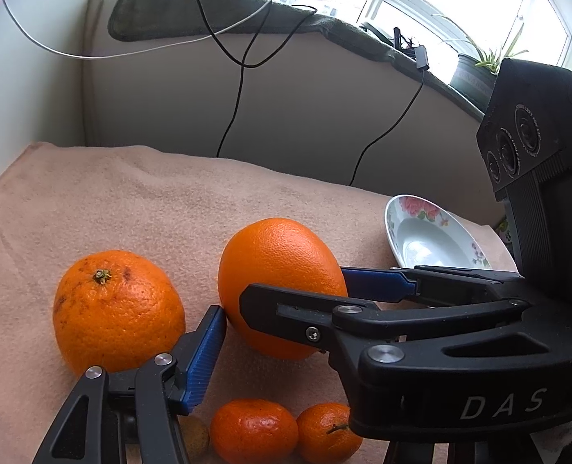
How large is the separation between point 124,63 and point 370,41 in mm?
367

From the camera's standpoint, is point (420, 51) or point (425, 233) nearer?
point (425, 233)

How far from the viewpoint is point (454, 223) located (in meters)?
0.275

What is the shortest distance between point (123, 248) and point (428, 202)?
0.322m

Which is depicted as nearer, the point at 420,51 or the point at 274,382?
the point at 274,382

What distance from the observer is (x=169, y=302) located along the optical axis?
0.340 feet

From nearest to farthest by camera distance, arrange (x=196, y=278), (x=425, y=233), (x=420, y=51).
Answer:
(x=196, y=278) → (x=425, y=233) → (x=420, y=51)

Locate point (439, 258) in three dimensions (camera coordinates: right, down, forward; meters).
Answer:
(0.179, 0.029, 0.255)

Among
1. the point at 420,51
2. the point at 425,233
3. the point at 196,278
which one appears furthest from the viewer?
the point at 420,51

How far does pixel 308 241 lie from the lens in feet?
0.390

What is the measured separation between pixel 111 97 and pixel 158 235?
308mm

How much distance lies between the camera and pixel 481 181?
1.682ft

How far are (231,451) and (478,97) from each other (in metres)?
0.694

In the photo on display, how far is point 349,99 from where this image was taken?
1.141ft

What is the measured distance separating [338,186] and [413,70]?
0.258 m

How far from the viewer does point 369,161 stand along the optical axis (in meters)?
0.434

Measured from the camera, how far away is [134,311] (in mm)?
86

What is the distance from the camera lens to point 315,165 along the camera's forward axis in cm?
42.9

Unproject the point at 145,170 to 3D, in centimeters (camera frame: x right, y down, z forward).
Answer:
(-13.3, -6.0, 20.8)

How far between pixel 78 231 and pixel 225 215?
0.124 m

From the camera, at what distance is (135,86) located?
285 millimetres

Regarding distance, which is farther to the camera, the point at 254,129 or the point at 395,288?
the point at 254,129

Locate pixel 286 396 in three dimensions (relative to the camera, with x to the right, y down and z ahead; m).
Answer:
(0.000, 0.095, 0.123)
